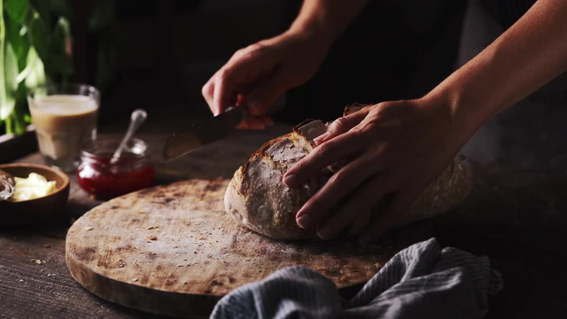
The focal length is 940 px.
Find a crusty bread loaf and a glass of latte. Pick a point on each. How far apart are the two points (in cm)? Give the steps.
Crusty bread loaf: at (284, 202), depth ≈ 98.5 cm
Glass of latte: at (64, 121), depth ≈ 129.8 cm
Gap across the image ≈ 31.8 cm
Depth gap = 129.8 − 98.5 = 31.3 cm
Total distance = √(gap across the image² + depth gap²) = √(31.8² + 31.3²) = 44.6 cm
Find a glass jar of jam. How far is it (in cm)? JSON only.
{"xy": [115, 172], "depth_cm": 120.2}
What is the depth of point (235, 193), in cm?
101.2
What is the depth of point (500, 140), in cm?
135.8
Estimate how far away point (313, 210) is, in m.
0.944
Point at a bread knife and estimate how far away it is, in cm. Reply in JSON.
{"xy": [203, 133], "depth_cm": 112.0}
